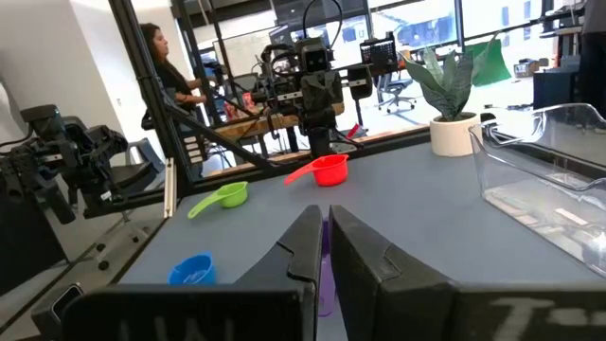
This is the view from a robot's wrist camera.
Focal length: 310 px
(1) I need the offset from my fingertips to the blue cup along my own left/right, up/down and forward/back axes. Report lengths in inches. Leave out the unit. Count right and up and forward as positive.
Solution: -6.2, -8.4, 9.3
